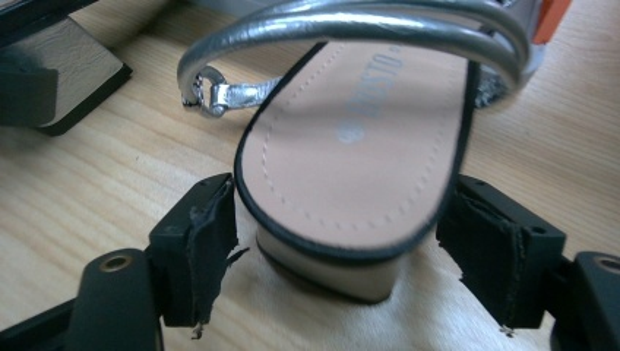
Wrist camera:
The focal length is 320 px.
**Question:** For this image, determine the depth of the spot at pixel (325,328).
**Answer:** Approximately 103 millimeters.

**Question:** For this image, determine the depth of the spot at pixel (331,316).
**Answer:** Approximately 105 millimeters.

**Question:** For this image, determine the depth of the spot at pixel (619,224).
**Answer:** Approximately 119 millimeters.

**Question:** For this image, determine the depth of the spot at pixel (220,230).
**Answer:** Approximately 77 millimeters.

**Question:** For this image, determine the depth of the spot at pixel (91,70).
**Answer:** Approximately 146 millimeters.

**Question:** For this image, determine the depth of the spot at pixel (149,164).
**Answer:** Approximately 137 millimeters.

